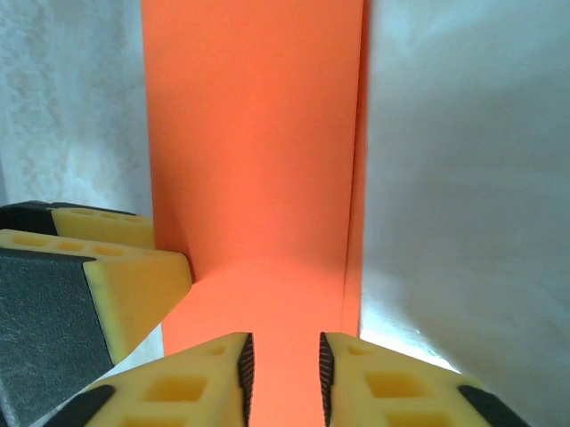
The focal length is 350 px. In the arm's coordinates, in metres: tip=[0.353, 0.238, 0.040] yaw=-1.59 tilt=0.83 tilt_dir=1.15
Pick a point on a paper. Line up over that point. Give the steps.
Paper: at (254, 151)
Going straight down, the gripper lands at: (347, 317)
Gap right in the picture: about -0.034 m
Gap up in the picture: about 0.052 m
Picture right, in the arm's axes = (cos(yaw), sin(yaw)) = (cos(-1.59), sin(-1.59)) = (-0.019, -1.000)
Picture up, in the arm's axes = (-sin(yaw), cos(yaw)) = (1.000, -0.019)
Move = gap right * picture right + gap up * picture up = -0.034 * (-0.019, -1.000) + 0.052 * (1.000, -0.019) = (0.053, 0.033) m
Target = tip + move = (0.353, 0.238) + (0.053, 0.033) = (0.406, 0.271) m
Distance to move = sqrt(0.053^2 + 0.033^2) = 0.062 m
Lined up before the move (within 0.02 m)? 0.062 >= 0.02, so no
